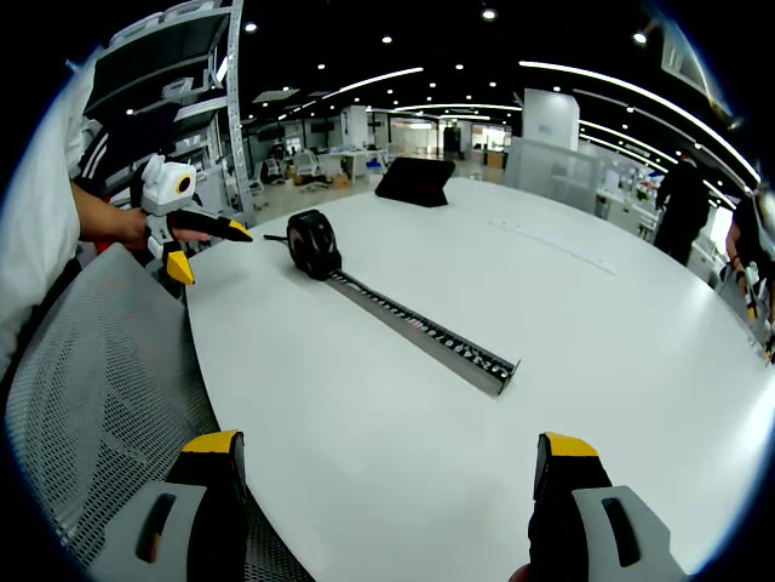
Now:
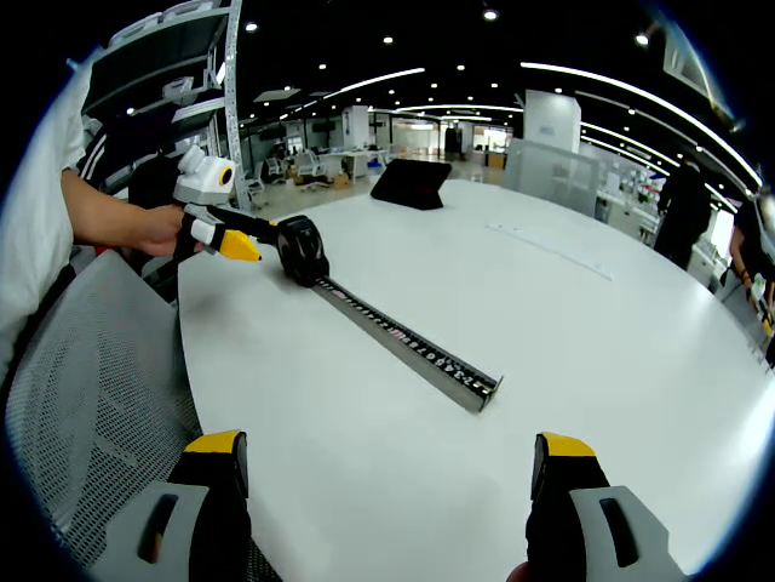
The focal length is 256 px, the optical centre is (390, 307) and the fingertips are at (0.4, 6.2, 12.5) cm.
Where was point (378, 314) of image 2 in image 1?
[394, 305]
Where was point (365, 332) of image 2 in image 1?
[381, 322]
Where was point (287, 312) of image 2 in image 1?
[301, 304]
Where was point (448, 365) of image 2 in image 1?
[467, 351]
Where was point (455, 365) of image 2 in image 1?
[474, 351]
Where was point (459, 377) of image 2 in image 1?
[478, 362]
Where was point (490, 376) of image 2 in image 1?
[507, 360]
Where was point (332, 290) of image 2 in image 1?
[346, 282]
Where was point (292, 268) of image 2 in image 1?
[304, 262]
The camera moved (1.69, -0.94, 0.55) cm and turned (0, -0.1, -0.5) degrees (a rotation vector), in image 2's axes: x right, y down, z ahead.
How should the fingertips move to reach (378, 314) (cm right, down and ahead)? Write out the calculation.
Match in image 1: (394, 305)
Lens distortion: small
Corrected for the turn = (394, 305) rotated by (0, 0.1, 0.5) degrees = (394, 305)
Parallax in x = 394 − 378 = 16 px
Pixels from centre = 394 − 390 = 4 px
Depth = (focal length × move right − pixels from centre × move ahead) ÷ parallax = (256 × 1.69 − 4 × 0.55) ÷ 16 = (432.64 − 2.2) ÷ 16 = 430.44 ÷ 16 = 26.9 cm
Right of the camera = (x − centre x) × depth ÷ focal length = (378 − 390) × 26.9 ÷ 256 = -1.3 cm
Down from the camera = (y − centre y) × depth ÷ focal length = (314 − 307) × 26.9 ÷ 256 = 0.7 cm
From the fingertips = (right, down, depth) − fingertips = (-1.3, 0.7, 26.9) − (0.4, 6.2, 12.5) = (-1.7, -5.5, 14.4) cm
Between the fingers? no
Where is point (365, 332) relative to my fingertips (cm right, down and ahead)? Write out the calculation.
Match in image 1: (381, 322)
Lens distortion: too large to triangulate
Depth by eye ≈ 25.0 cm
Right of the camera = (x − centre x) × depth ÷ focal length = (365 − 390) × 25.0 ÷ 256 = -2.4 cm
Down from the camera = (y − centre y) × depth ÷ focal length = (332 − 307) × 25.0 ÷ 256 = 2.4 cm
From the fingertips = (right, down, depth) − fingertips = (-2.4, 2.4, 25.0) − (0.4, 6.2, 12.5) = (-2.8, -3.8, 12.5) cm
Between the fingers? no
